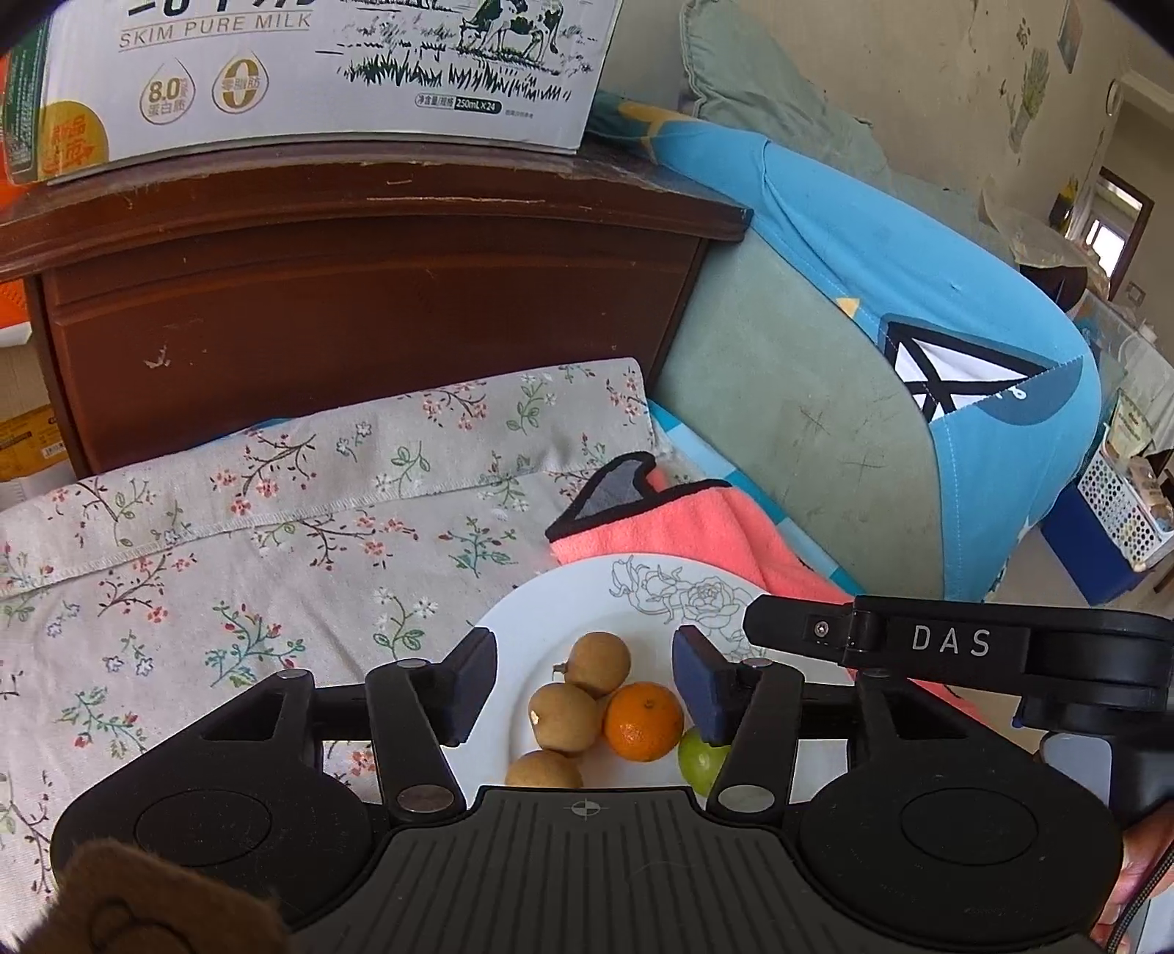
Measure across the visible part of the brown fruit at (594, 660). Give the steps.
True size ≈ 2.6 cm
Edge pixels: (574, 644), (621, 683)
Size in the image = √((621 - 574)² + (683 - 644)²) = 61 px
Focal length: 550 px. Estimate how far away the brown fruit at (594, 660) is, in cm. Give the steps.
Distance = focal length × true size / size in the image = 550 × 2.6 / 61 = 23.4 cm
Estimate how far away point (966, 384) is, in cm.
27.0
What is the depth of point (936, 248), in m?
0.267
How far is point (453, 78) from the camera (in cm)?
23.9
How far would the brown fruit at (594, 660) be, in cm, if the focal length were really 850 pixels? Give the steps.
Distance = focal length × true size / size in the image = 850 × 2.6 / 61 = 36.2 cm
